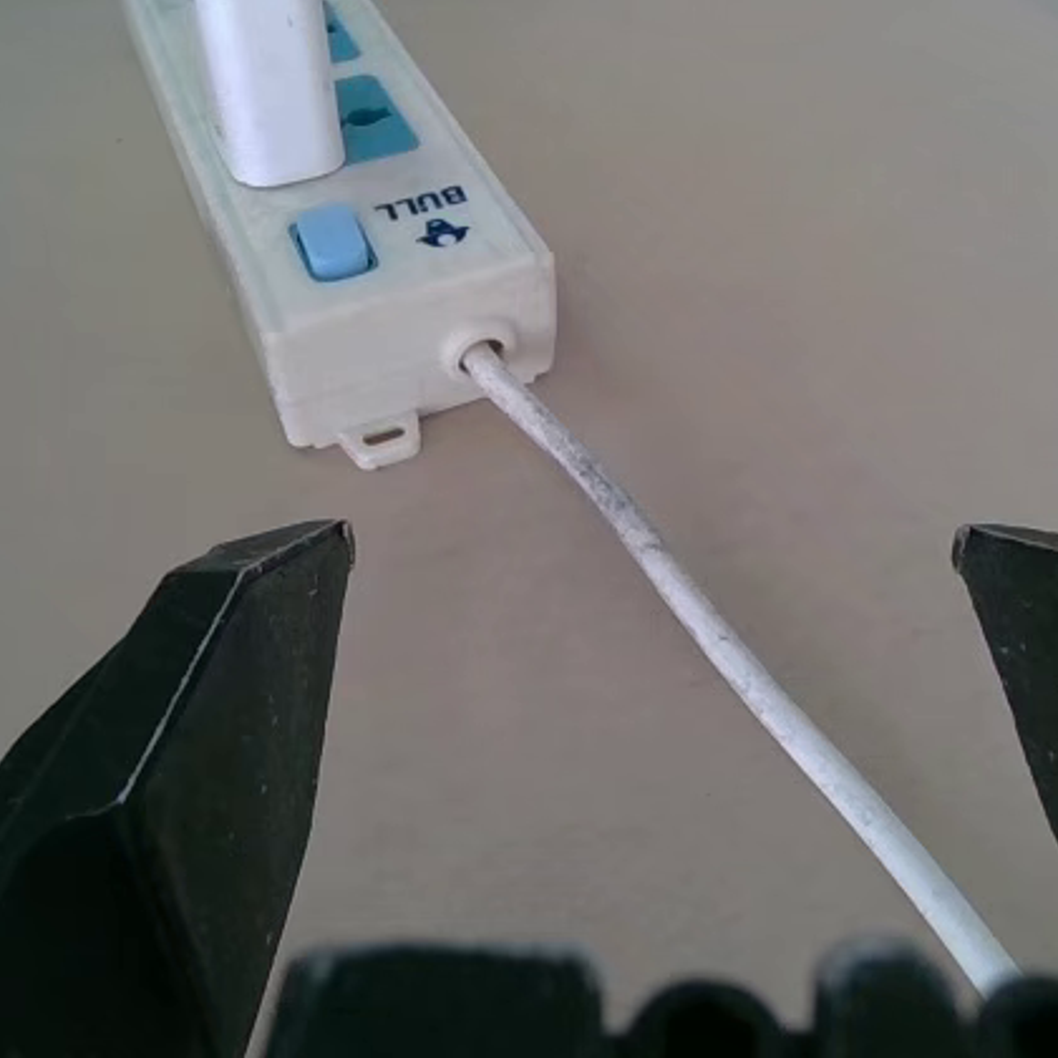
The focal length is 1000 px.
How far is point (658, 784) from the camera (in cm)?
16.3
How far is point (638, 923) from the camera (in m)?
0.149
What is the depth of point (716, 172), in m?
0.292
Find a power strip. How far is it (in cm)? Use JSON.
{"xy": [396, 263], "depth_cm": 19.3}
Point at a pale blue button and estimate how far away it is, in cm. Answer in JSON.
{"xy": [333, 250], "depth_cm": 18.8}
